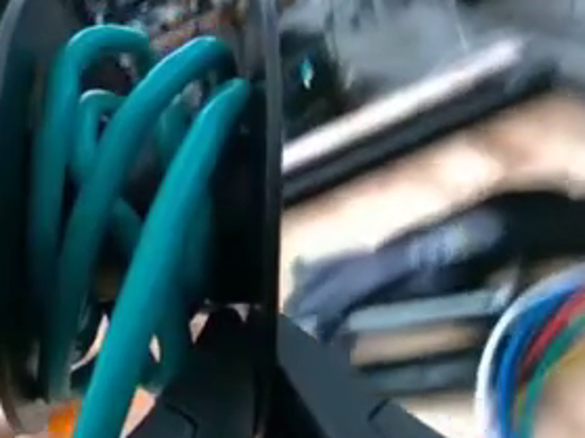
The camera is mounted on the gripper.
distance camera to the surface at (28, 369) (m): 0.102
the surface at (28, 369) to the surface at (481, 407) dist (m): 0.311
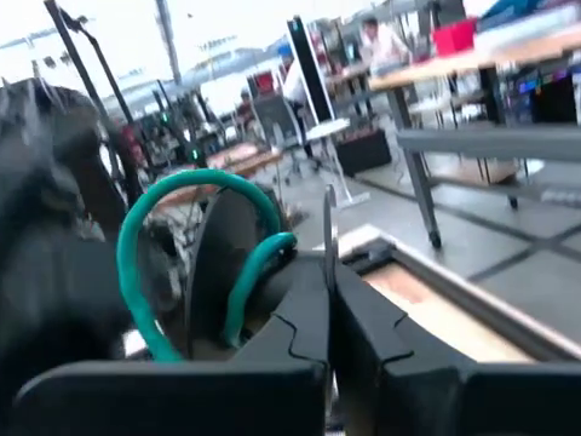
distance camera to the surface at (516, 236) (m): 2.019
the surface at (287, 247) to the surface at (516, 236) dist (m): 2.230
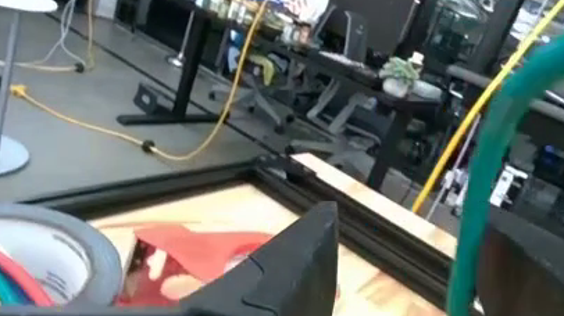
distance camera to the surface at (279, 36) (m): 2.118
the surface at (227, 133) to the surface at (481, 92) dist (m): 2.347
